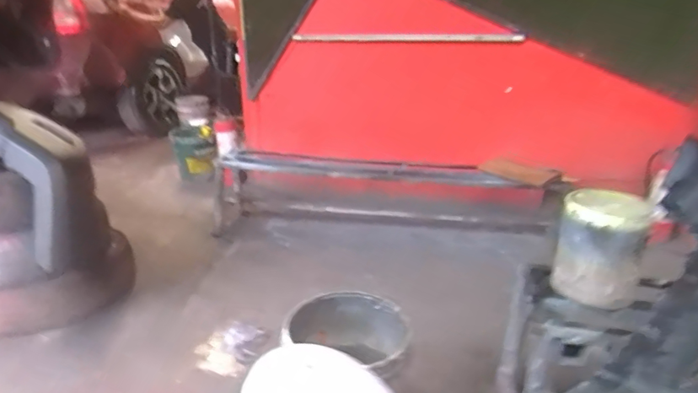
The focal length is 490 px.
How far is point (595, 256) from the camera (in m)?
0.970
